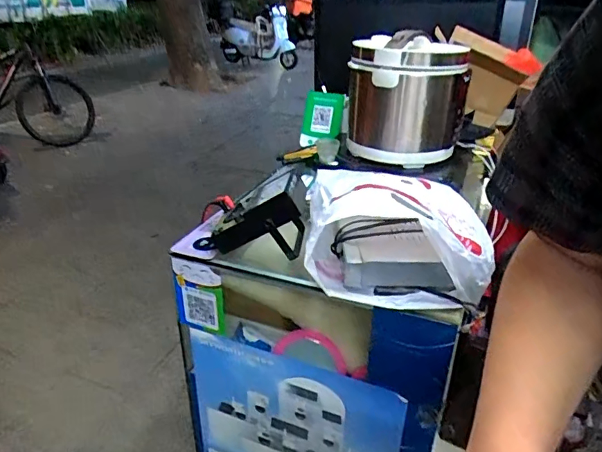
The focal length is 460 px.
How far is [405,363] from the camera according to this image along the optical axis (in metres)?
0.725

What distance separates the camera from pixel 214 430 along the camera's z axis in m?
1.001

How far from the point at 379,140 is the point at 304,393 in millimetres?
582

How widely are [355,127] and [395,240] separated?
0.432 metres

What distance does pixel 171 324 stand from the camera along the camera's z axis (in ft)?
6.733

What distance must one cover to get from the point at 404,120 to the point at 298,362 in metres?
0.582

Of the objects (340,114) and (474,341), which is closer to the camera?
(474,341)

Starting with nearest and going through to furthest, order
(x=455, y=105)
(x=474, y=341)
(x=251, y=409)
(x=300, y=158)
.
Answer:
(x=474, y=341), (x=251, y=409), (x=455, y=105), (x=300, y=158)

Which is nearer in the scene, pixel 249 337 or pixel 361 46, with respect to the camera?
pixel 249 337

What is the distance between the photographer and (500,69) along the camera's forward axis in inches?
45.57

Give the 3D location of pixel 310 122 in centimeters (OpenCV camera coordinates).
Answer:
(2.8, -30.2, 134.3)

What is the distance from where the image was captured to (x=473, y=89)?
1.128 metres

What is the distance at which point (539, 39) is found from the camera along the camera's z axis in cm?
158.0

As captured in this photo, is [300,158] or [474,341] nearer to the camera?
[474,341]

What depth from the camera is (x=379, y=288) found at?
705 millimetres

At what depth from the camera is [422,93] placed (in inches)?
40.31

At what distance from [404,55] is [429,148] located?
0.218m

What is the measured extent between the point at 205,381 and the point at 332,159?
568mm

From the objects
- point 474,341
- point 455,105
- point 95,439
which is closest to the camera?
point 474,341

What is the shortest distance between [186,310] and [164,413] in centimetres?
84.3

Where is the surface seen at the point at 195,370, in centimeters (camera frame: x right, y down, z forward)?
(-21.6, 29.6, 94.4)

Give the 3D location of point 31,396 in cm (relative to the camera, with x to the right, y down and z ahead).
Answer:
(-96.7, 61.3, 165.2)

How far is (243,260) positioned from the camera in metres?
0.918
